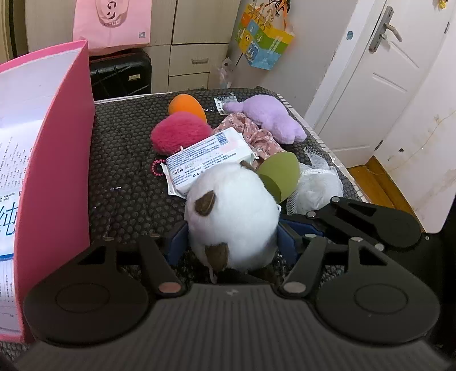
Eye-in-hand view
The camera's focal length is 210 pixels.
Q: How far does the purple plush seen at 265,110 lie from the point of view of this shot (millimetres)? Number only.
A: 280
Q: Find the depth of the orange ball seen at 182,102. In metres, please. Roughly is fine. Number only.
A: 0.25
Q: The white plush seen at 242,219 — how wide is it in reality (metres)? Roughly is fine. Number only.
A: 0.07
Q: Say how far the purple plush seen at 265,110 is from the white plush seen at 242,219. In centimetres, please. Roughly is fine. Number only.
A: 19
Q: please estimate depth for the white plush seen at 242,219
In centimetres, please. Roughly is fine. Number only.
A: 13
